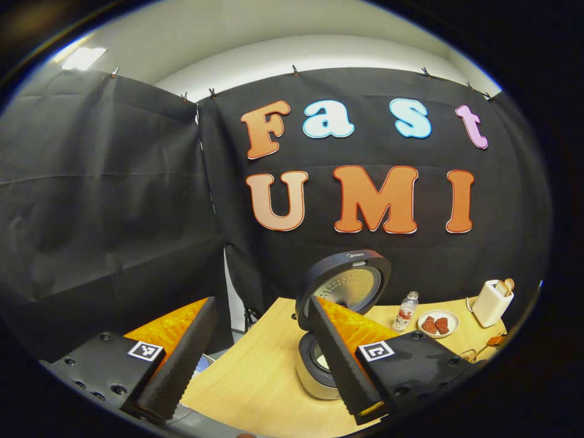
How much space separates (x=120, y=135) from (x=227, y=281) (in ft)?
3.62

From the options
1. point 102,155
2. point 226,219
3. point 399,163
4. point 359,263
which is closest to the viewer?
point 359,263

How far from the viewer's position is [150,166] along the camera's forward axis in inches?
25.92

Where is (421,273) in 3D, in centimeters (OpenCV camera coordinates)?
(61.3, 27.3, 72.0)

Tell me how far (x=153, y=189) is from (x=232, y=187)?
449 millimetres

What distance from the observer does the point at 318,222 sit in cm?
86.8

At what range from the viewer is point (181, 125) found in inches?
34.05

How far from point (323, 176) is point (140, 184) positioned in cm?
78.0

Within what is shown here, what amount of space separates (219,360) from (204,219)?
784 mm

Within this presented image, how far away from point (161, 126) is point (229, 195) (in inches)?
23.22

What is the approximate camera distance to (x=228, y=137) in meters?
0.98

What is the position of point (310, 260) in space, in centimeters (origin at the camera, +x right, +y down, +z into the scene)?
(9.5, 22.9, 92.8)

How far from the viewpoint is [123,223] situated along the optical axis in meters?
0.52

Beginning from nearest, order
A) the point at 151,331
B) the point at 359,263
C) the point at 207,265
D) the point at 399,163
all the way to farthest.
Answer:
1. the point at 151,331
2. the point at 359,263
3. the point at 399,163
4. the point at 207,265

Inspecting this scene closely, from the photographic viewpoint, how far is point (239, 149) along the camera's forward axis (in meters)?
0.96

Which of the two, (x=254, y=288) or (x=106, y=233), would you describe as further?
(x=254, y=288)

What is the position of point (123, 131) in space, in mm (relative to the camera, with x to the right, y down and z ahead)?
(-685, -437, 507)

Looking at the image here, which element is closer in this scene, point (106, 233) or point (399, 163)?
point (106, 233)

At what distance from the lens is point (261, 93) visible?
2.837 feet

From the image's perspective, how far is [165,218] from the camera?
0.72m

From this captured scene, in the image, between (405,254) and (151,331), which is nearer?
(151,331)

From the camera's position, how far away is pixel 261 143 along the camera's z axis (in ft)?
2.98

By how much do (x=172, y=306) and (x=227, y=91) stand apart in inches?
55.33
